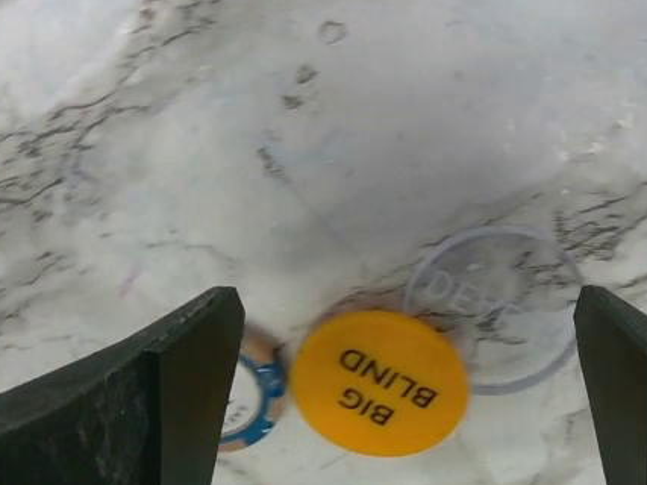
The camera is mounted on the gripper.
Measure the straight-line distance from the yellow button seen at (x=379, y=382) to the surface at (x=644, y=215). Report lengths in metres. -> About 0.084m
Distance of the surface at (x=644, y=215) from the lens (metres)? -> About 0.163m
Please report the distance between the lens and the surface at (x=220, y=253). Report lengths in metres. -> About 0.178m
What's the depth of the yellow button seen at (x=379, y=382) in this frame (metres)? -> About 0.181m
